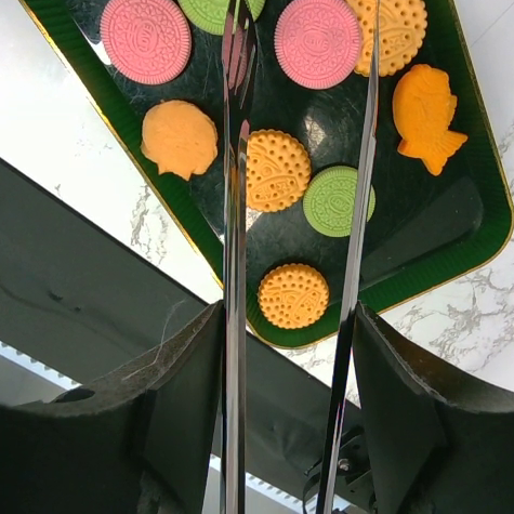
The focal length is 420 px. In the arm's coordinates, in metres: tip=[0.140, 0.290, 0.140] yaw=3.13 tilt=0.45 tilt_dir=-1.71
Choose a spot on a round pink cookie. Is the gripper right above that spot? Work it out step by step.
Round pink cookie: at (144, 27)
Spot straight below the gripper: (276, 211)
Gap right in the picture ≈ -0.064 m
Gap up in the picture ≈ 0.098 m
Picture right, in the arm's axes = (cos(yaw), sin(yaw)) = (cos(3.13), sin(3.13)) = (-1.000, 0.012)
Picture up, in the arm's axes = (-sin(yaw), cos(yaw)) = (-0.012, -1.000)
Move = gap right * picture right + gap up * picture up = -0.064 * (-1.000, 0.012) + 0.098 * (-0.012, -1.000) = (0.063, -0.099) m
Goal = tip + move = (0.140, 0.290) + (0.063, -0.099) = (0.203, 0.191) m
Length of the move = sqrt(0.063^2 + (-0.099)^2) = 0.117 m
Lined up (within 0.02 m)? 0.117 >= 0.02, so no
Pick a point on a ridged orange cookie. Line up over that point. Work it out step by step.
Ridged orange cookie: at (292, 292)
Spot straight below the gripper: (276, 211)
Gap right in the picture ≈ 0.010 m
Gap up in the picture ≈ -0.058 m
Picture right, in the arm's axes = (cos(yaw), sin(yaw)) = (cos(3.13), sin(3.13)) = (-1.000, 0.012)
Picture up, in the arm's axes = (-sin(yaw), cos(yaw)) = (-0.012, -1.000)
Move = gap right * picture right + gap up * picture up = 0.010 * (-1.000, 0.012) + (-0.058) * (-0.012, -1.000) = (-0.009, 0.058) m
Goal = tip + move = (0.140, 0.290) + (-0.009, 0.058) = (0.131, 0.348) m
Length of the move = sqrt((-0.009)^2 + 0.058^2) = 0.059 m
Already lined up (within 0.02 m)? 0.059 >= 0.02, so no
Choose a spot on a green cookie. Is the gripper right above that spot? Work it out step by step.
Green cookie: at (329, 197)
Spot straight below the gripper: (276, 211)
Gap right in the picture ≈ 0.032 m
Gap up in the picture ≈ 0.006 m
Picture right, in the arm's axes = (cos(yaw), sin(yaw)) = (cos(3.13), sin(3.13)) = (-1.000, 0.012)
Picture up, in the arm's axes = (-sin(yaw), cos(yaw)) = (-0.012, -1.000)
Move = gap right * picture right + gap up * picture up = 0.032 * (-1.000, 0.012) + 0.006 * (-0.012, -1.000) = (-0.032, -0.006) m
Goal = tip + move = (0.140, 0.290) + (-0.032, -0.006) = (0.108, 0.284) m
Length of the move = sqrt((-0.032)^2 + (-0.006)^2) = 0.033 m
Lined up (within 0.02 m)? 0.033 >= 0.02, so no
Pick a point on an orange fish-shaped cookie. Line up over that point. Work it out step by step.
Orange fish-shaped cookie: at (425, 103)
Spot straight below the gripper: (276, 211)
Gap right in the picture ≈ 0.081 m
Gap up in the picture ≈ 0.061 m
Picture right, in the arm's axes = (cos(yaw), sin(yaw)) = (cos(3.13), sin(3.13)) = (-1.000, 0.012)
Picture up, in the arm's axes = (-sin(yaw), cos(yaw)) = (-0.012, -1.000)
Move = gap right * picture right + gap up * picture up = 0.081 * (-1.000, 0.012) + 0.061 * (-0.012, -1.000) = (-0.082, -0.060) m
Goal = tip + move = (0.140, 0.290) + (-0.082, -0.060) = (0.058, 0.230) m
Length of the move = sqrt((-0.082)^2 + (-0.060)^2) = 0.102 m
Already lined up (within 0.02 m)? 0.102 >= 0.02, so no
